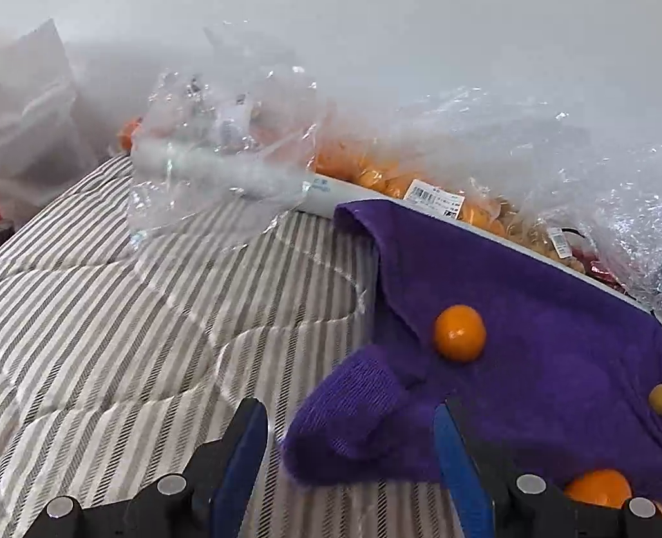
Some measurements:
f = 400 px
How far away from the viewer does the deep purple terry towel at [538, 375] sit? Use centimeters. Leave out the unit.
23.4
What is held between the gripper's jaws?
Nothing; the jaws are open
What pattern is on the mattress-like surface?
Grey and white stripes
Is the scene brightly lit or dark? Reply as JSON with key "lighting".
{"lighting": "bright"}
